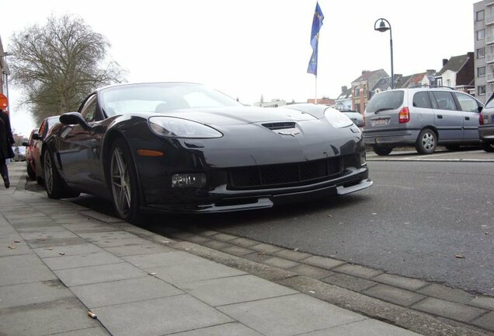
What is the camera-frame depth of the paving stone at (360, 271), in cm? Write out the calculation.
Edges: (333, 269), (381, 272)
Real size across the view ≈ 28.5 cm
Apparent size = √((381 − 333)² + (272 − 269)²) = 48 px
Focal length ≈ 510 px
Distance from the camera = focal length × real size ÷ apparent size = 510 × 28.5 ÷ 48 = 302.8 cm
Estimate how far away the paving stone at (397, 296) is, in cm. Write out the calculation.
Edges: (364, 292), (424, 297)
Real size across the view ≈ 30.3 cm
Apparent size = √((424 − 364)² + (297 − 292)²) = 60 px
Distance from the camera = focal length × real size ÷ apparent size = 510 × 30.3 ÷ 60 = 257.6 cm
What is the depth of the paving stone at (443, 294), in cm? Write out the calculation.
Edges: (421, 289), (470, 300)
Real size across the view ≈ 25.7 cm
Apparent size = √((470 − 421)² + (300 − 289)²) = 50 px
Distance from the camera = focal length × real size ÷ apparent size = 510 × 25.7 ÷ 50 = 262.1 cm
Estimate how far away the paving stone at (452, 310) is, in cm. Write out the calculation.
Edges: (418, 303), (478, 316)
Real size across the view ≈ 28.5 cm
Apparent size = √((478 − 418)² + (316 − 303)²) = 61 px
Distance from the camera = focal length × real size ÷ apparent size = 510 × 28.5 ÷ 61 = 238.3 cm
